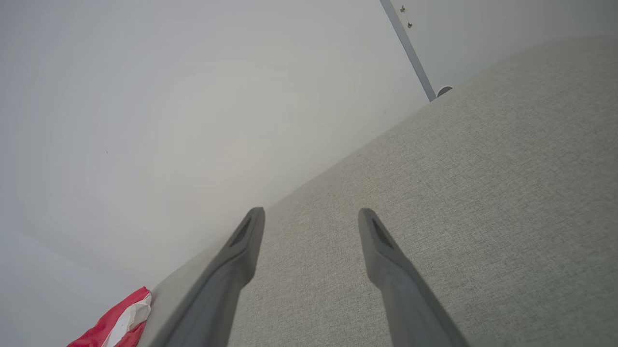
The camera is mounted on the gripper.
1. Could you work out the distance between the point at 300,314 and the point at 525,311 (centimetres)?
Straight line: 17.8cm.
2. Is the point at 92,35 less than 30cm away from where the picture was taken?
no
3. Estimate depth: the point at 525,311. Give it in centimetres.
It's 13.7cm away.
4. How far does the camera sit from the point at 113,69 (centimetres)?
I'd say 53.7cm.
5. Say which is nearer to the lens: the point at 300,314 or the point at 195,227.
the point at 300,314
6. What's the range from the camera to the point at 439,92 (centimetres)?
About 62.7cm.
